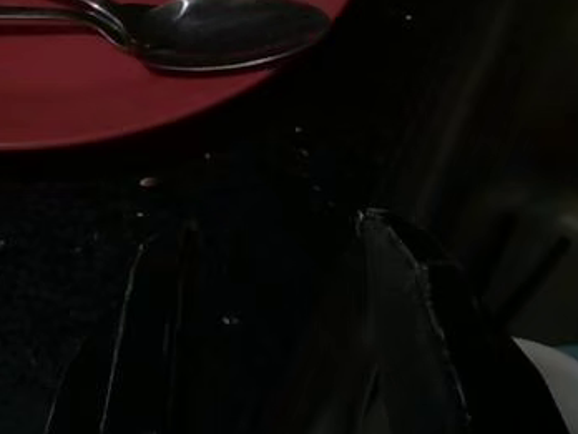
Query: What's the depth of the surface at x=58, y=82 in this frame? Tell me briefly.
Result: The surface at x=58, y=82 sits about 7.6 in away.
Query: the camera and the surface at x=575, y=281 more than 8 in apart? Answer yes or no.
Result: yes
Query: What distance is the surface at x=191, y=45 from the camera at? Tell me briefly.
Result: The camera is 7.6 in from the surface at x=191, y=45.
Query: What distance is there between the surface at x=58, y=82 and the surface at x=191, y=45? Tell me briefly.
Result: roughly 1.6 in
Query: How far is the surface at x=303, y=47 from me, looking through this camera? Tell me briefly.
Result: It's roughly 7.8 in from the lens.
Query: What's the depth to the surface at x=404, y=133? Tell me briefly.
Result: Looks like 8.0 in.
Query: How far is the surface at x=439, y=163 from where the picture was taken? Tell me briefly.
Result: I'd estimate 9.0 in.
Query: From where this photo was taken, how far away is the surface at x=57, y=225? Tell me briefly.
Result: I'd say 6.7 in.
